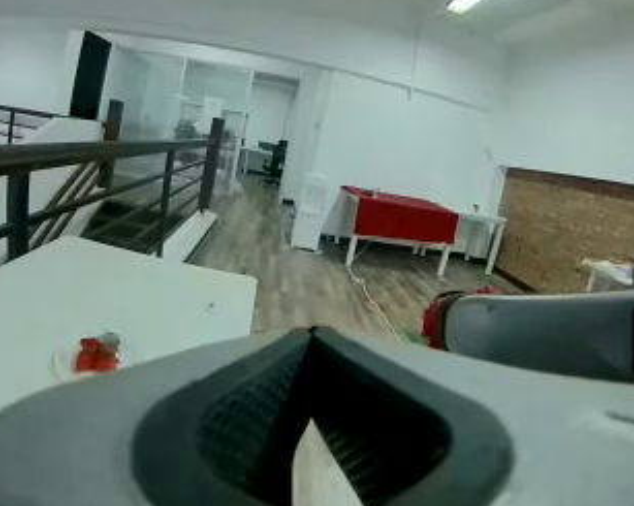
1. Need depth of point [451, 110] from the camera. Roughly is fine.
365 cm
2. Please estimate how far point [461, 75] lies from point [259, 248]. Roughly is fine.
345 cm
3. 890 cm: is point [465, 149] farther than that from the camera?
no
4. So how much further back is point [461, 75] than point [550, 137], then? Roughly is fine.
49 cm
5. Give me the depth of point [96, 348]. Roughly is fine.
45 cm
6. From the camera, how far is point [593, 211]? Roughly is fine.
260 cm
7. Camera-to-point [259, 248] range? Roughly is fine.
330 cm
